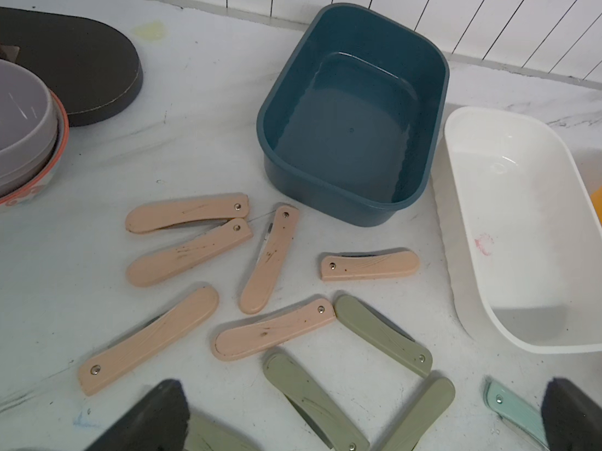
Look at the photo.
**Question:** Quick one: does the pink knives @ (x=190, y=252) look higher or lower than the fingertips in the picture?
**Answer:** higher

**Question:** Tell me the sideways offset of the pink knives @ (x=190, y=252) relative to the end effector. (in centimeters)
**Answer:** left by 13.7 cm

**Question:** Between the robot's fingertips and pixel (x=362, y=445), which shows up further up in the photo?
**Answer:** the robot's fingertips

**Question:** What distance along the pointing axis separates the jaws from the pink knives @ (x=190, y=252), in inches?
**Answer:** 7.4 in

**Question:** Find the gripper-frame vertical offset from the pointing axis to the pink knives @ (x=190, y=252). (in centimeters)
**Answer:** down by 9.5 cm

